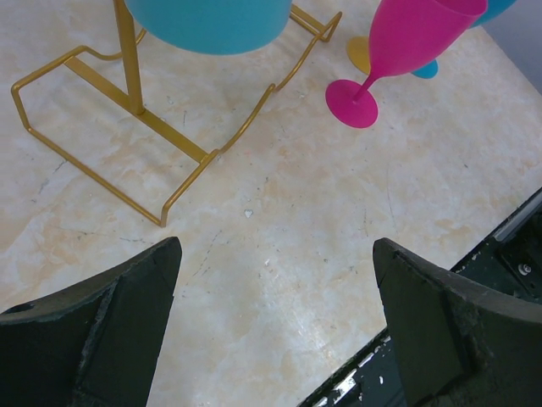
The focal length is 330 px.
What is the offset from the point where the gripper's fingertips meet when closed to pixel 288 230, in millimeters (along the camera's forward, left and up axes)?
(181, -12, -7)

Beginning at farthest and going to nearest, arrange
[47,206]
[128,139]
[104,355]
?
[128,139], [47,206], [104,355]

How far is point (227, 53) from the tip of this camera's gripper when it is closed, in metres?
0.096

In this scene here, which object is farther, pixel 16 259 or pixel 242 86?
pixel 242 86

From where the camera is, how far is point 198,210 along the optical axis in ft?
1.017

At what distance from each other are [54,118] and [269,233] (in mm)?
226

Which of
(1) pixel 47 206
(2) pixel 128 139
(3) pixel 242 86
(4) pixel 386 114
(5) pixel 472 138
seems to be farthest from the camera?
(5) pixel 472 138

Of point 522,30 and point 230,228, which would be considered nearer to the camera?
point 230,228

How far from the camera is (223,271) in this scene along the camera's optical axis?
296 mm

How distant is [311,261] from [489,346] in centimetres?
25.9

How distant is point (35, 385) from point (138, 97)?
23.8 centimetres

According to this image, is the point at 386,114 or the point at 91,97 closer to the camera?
the point at 91,97

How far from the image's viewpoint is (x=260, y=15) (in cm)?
14.8

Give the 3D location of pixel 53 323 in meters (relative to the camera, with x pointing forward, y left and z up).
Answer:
(0.066, 0.045, -0.024)

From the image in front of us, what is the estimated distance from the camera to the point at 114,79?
0.335 meters

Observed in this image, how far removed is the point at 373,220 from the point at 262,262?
13.9 cm

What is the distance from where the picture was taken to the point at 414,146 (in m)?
0.430

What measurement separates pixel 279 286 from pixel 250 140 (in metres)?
0.156

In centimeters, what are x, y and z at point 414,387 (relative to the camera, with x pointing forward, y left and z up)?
(10.5, -4.5, -5.9)

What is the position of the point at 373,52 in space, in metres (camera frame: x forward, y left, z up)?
(0.339, -0.102, 0.157)

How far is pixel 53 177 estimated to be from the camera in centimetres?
28.2

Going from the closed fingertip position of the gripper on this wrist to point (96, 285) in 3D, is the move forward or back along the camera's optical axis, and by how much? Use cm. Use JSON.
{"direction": "back", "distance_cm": 5.7}

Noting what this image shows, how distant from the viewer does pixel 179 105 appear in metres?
0.346

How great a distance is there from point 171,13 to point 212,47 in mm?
22

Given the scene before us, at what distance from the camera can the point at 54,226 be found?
0.879 ft

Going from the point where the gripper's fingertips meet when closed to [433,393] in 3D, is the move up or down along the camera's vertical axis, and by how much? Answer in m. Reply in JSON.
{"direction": "down", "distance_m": 0.034}

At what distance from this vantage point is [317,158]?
374 millimetres
